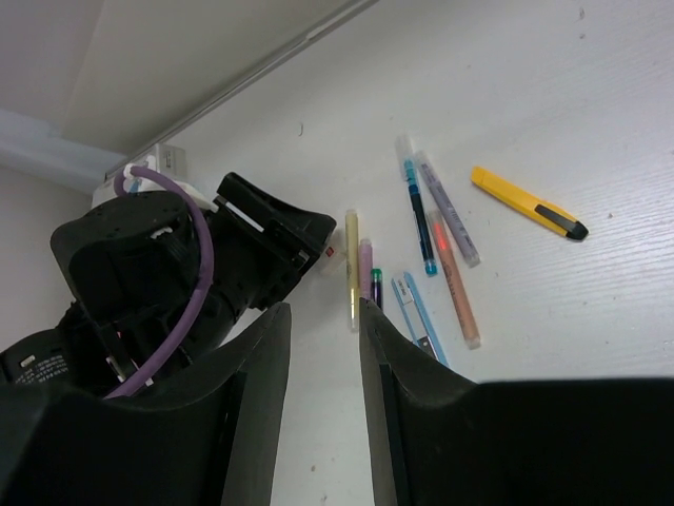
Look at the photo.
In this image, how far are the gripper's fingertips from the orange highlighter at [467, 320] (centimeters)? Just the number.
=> 20.4
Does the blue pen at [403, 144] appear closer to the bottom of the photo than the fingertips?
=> no
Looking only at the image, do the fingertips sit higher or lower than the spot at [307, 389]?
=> higher
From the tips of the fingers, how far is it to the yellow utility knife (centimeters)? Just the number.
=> 23.0
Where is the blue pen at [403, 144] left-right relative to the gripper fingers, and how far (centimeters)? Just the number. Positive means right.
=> +7.0
